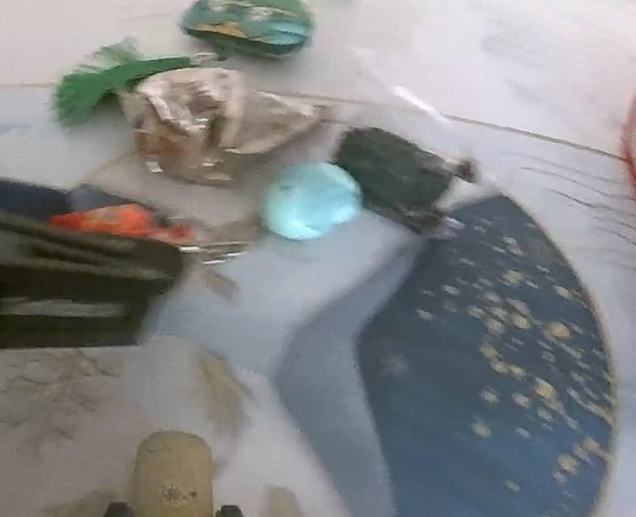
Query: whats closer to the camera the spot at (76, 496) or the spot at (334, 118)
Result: the spot at (76, 496)
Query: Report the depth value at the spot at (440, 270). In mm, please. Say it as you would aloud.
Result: two hundred forty-six millimetres
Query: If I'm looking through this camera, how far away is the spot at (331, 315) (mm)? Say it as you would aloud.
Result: two hundred twenty-six millimetres
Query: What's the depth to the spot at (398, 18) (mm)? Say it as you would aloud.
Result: three hundred ninety-five millimetres
